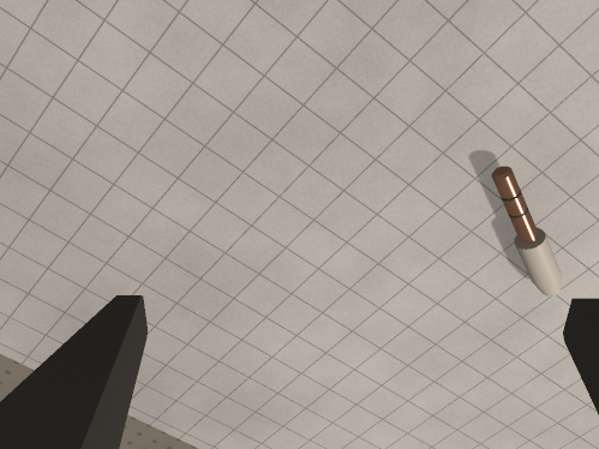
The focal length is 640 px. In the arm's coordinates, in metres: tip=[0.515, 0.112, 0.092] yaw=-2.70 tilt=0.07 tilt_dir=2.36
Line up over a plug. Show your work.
Plug: at (528, 235)
Going straight down, the gripper lands at: (317, 69)
Error right in the image ≈ 0.071 m
Error up in the image ≈ -0.054 m
Image right, in the arm's axes = (cos(yaw), sin(yaw)) = (cos(-2.70), sin(-2.70)) = (-0.904, -0.427)
Image up, in the arm's axes = (-sin(yaw), cos(yaw)) = (0.427, -0.904)
Move = error right × image right + error up × image up = 0.071 × (-0.904, -0.427) + (-0.054) × (0.427, -0.904) = (-0.087, 0.018) m
Target = tip + move = (0.515, 0.112) + (-0.087, 0.018) = (0.428, 0.130) m
Distance to move = √((-0.087)² + 0.018²) = 0.089 m
Lined up before moving (within 0.02 m)? 0.089 ≥ 0.02, so no
